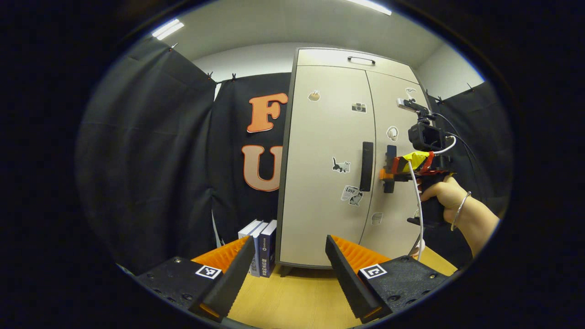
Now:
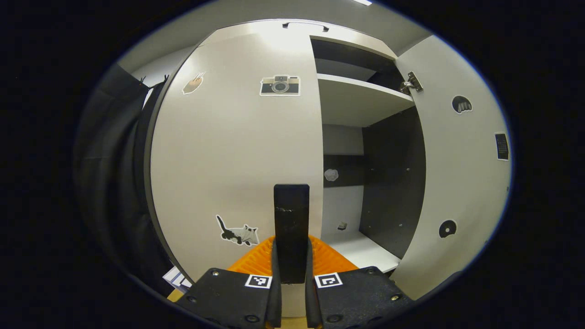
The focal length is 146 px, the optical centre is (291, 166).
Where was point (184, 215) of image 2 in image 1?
[313, 158]
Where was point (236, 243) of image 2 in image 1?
[338, 172]
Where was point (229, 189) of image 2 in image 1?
[340, 146]
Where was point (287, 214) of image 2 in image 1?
[366, 152]
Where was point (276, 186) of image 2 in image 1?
[363, 142]
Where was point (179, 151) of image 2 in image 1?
[314, 128]
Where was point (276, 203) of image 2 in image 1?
[363, 147]
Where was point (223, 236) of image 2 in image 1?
[333, 168]
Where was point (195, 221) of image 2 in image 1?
[319, 161]
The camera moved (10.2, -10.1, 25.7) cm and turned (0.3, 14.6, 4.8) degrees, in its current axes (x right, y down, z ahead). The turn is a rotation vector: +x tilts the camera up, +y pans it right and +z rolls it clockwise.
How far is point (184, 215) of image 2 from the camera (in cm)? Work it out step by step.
Same point in image 1: (313, 158)
Lens distortion: too large to triangulate
Depth ≈ 15.2 cm
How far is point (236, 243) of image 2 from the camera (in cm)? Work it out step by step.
Same point in image 1: (338, 172)
Lens distortion: too large to triangulate
Depth ≈ 15.8 cm
